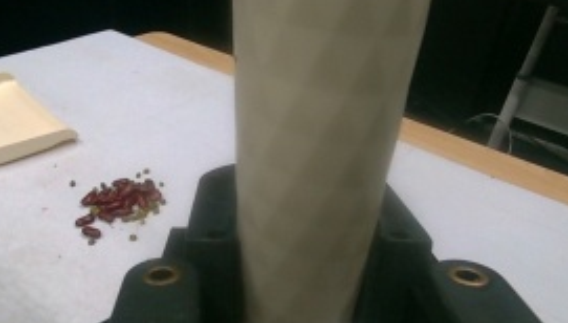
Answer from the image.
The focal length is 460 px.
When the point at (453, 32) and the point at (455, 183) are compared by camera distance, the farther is the point at (453, 32).
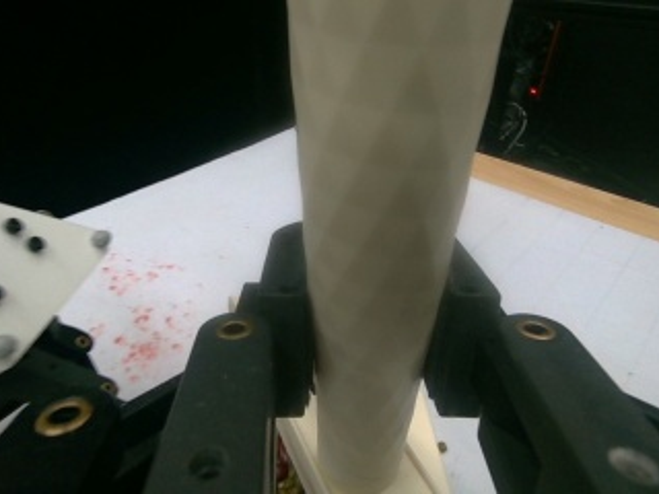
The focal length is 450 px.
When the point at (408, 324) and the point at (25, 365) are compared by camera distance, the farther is the point at (25, 365).
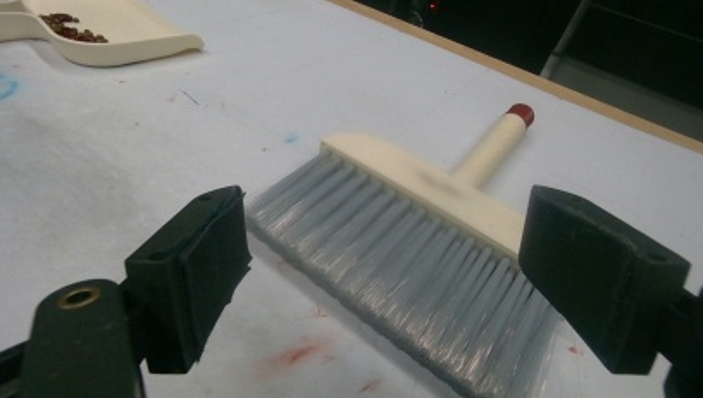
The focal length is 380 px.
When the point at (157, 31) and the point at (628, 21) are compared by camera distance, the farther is the point at (628, 21).
